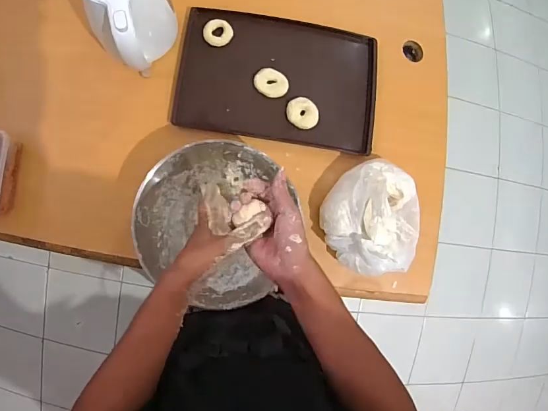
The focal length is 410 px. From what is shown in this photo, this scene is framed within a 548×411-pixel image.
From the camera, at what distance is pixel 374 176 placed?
66.8cm

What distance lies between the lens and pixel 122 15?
1.636 ft

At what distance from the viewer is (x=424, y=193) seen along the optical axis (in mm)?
756

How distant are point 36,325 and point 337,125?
4.381 ft

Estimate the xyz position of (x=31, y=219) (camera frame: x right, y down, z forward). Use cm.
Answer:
(-47.9, 3.1, 70.4)

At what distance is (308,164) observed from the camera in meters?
0.749

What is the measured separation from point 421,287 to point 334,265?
202mm

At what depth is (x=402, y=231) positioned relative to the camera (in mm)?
752

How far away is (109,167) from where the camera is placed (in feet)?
2.328

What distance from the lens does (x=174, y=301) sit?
452mm

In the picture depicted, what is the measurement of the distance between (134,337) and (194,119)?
43.1 centimetres

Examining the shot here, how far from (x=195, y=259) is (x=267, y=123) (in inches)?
13.51

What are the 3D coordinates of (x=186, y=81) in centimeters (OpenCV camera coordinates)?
(-15.9, -23.1, 71.9)

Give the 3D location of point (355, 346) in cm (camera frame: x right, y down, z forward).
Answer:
(9.7, 15.7, 43.6)

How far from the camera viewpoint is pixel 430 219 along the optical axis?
2.471ft

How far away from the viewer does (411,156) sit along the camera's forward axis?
755 millimetres
